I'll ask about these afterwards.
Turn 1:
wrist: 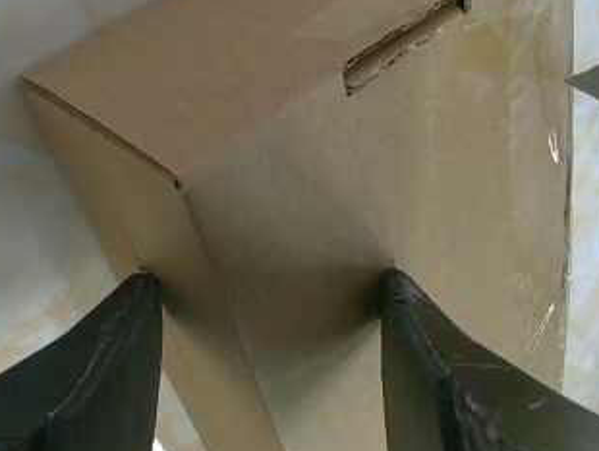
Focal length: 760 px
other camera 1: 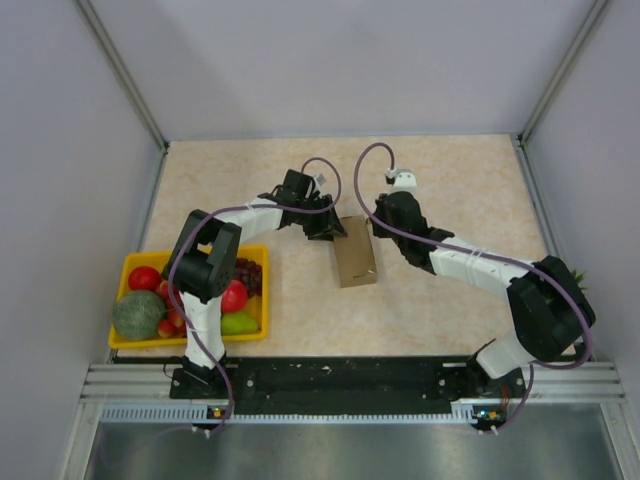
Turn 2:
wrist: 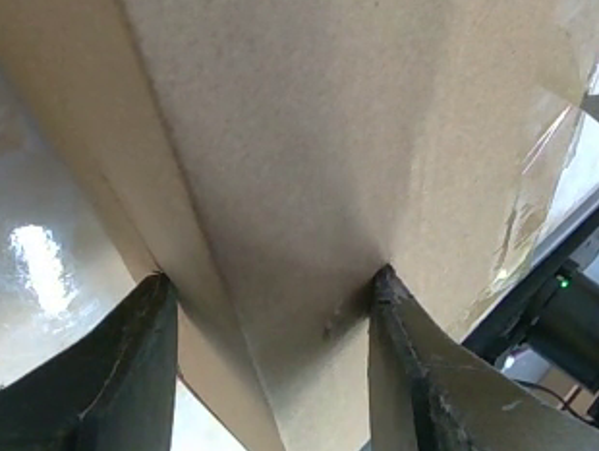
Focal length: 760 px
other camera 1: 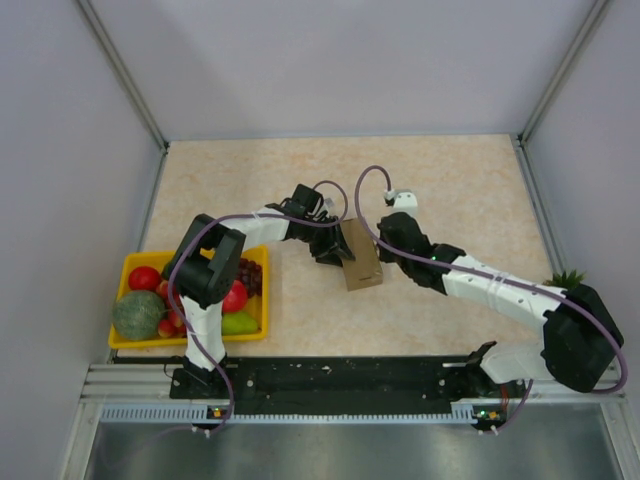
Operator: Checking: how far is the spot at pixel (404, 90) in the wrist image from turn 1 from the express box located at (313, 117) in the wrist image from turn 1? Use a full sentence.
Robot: The direct distance between the spot at pixel (404, 90) in the wrist image from turn 1 and the express box located at (313, 117) in the wrist image from turn 1 works out to 20 mm.
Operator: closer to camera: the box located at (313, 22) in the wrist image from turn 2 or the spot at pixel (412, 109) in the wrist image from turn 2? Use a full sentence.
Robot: Of the box located at (313, 22) in the wrist image from turn 2 and the spot at pixel (412, 109) in the wrist image from turn 2, the camera is closer to the box located at (313, 22) in the wrist image from turn 2.
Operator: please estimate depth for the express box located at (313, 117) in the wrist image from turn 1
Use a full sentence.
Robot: The camera's distance to the express box located at (313, 117) in the wrist image from turn 1 comes out to 110 mm.
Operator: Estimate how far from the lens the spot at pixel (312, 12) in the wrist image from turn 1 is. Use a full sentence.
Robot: In camera coordinates, the spot at pixel (312, 12) in the wrist image from turn 1 has a depth of 124 mm.
